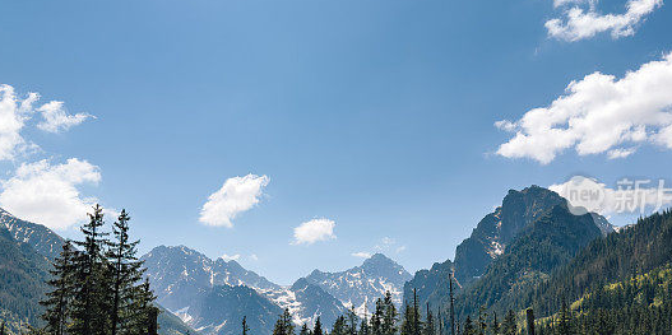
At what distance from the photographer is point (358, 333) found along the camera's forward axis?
235 ft

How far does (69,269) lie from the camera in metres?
27.2

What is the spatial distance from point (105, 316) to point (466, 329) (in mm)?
61228

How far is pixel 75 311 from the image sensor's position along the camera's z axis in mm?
25886

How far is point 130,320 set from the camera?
1076 inches

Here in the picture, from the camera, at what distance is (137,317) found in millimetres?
27302

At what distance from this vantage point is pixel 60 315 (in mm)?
27122

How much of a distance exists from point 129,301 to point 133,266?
2.32 metres

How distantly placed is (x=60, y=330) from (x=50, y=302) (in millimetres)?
2005

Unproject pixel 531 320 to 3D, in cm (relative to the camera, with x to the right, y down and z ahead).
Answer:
(951, 752, 2023)

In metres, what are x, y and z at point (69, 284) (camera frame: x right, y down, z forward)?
(-17.39, 7.76, 27.50)

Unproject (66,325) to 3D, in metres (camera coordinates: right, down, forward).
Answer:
(-17.16, 10.17, 26.69)

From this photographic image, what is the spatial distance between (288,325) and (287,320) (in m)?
0.78

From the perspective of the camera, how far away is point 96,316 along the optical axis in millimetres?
25839

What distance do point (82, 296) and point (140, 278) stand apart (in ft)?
12.7

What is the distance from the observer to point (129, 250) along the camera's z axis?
2730 cm

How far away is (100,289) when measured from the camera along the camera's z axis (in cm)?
2530
